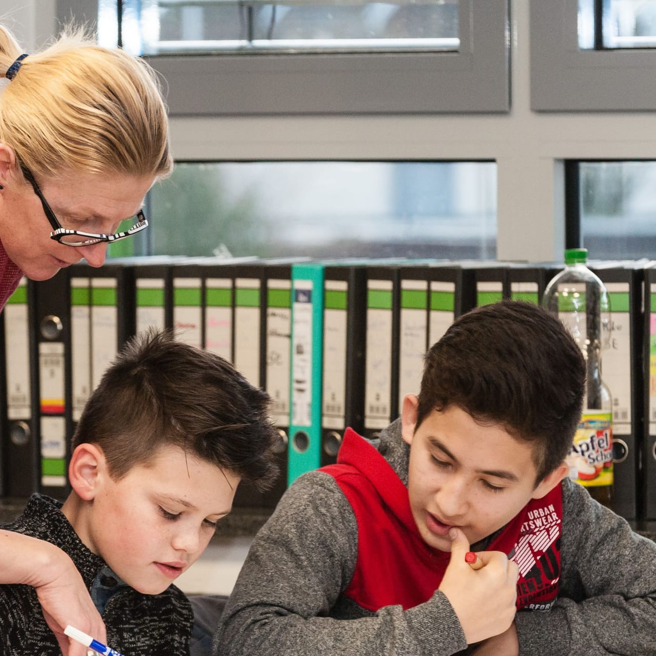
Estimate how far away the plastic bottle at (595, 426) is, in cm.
361.9
